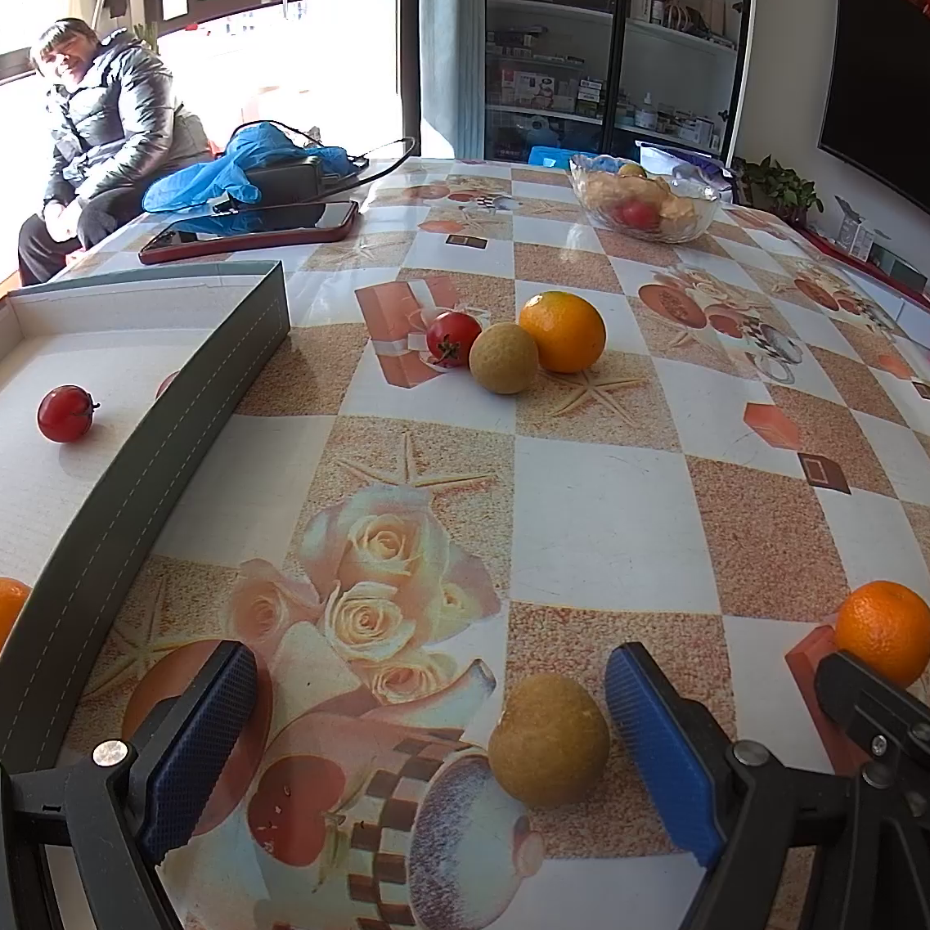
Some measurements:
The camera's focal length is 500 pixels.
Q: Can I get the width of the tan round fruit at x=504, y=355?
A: Roughly 2.5 centimeters.
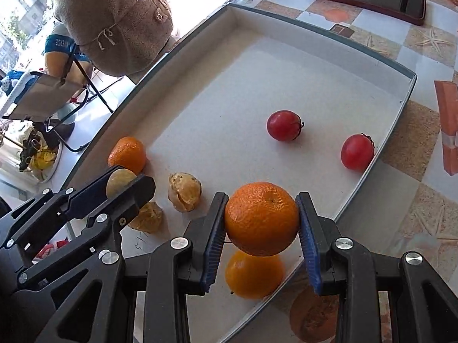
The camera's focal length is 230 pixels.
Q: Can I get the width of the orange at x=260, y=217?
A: Roughly 3.2 centimeters.
